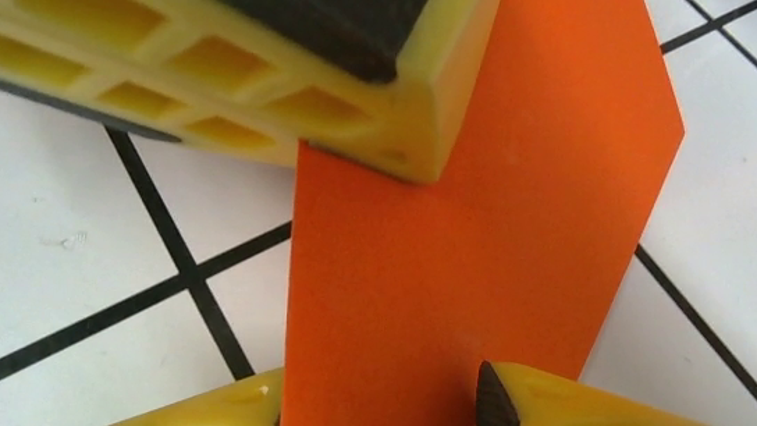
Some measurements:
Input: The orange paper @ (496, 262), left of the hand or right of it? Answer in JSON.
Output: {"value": "right"}
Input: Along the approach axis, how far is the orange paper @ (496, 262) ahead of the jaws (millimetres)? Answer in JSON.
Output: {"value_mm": 14}
